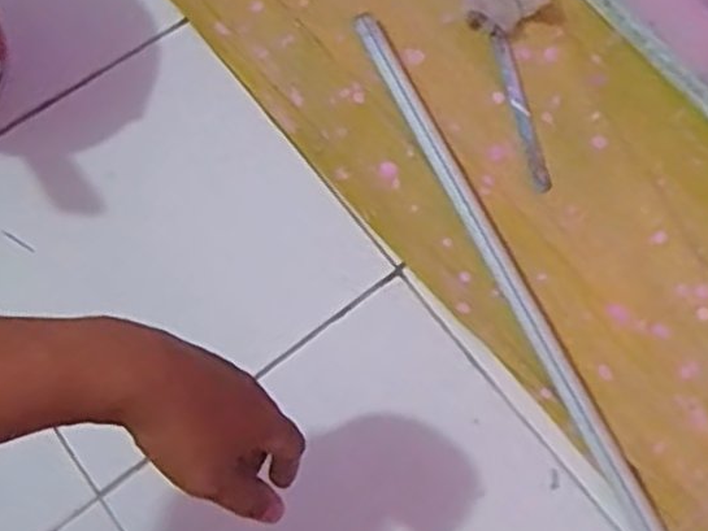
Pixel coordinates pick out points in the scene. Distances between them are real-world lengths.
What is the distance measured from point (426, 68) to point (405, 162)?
99mm

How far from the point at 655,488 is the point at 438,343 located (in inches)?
7.58

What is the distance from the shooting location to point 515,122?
78.8 cm

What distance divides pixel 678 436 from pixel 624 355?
0.072 meters

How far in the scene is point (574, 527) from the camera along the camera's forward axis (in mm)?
690

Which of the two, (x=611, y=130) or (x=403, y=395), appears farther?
(x=611, y=130)

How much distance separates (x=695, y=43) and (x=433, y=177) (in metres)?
0.272

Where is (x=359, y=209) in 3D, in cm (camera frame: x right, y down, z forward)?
(0.3, -4.8, 74.4)

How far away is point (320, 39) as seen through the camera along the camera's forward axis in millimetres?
783

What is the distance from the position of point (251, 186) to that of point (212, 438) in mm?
336

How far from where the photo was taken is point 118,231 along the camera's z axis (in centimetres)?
70.1

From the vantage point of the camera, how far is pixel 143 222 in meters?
0.706

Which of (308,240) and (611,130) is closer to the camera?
(308,240)

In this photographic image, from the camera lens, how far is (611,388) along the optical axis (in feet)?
2.401

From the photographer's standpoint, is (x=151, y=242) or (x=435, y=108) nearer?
(x=151, y=242)

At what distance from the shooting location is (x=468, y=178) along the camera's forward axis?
2.502 ft

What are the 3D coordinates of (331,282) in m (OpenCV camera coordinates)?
(-0.019, 0.013, 0.720)

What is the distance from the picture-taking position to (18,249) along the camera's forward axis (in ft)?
2.251

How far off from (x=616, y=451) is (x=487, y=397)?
104 millimetres

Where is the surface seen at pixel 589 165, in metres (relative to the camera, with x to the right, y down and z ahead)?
(0.204, -0.090, 0.789)

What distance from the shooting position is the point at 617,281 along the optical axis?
761 mm
